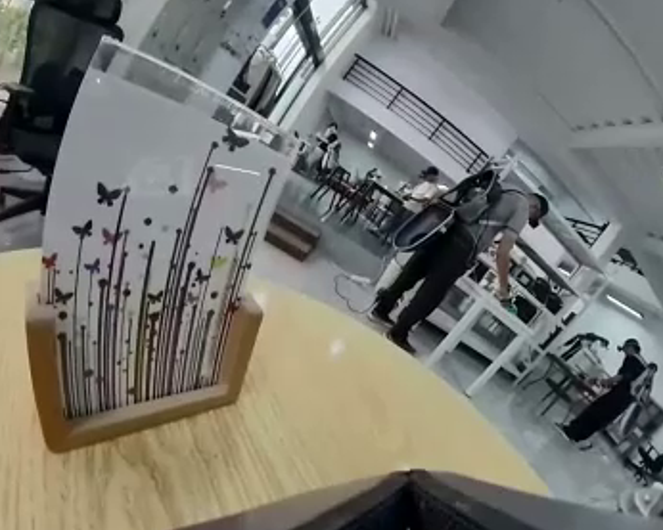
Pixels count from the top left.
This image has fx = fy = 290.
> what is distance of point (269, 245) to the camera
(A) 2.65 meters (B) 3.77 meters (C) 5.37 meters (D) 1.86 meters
(A)
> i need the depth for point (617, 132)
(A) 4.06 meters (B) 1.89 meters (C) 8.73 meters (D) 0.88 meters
(B)
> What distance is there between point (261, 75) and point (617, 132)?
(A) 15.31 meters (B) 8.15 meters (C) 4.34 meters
(C)
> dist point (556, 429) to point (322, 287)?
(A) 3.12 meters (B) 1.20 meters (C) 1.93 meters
(A)
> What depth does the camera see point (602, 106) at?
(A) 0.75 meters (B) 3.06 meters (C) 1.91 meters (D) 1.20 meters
(C)
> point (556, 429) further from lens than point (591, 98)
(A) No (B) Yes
(B)
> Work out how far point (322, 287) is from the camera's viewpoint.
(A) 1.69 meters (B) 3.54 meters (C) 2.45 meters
(C)
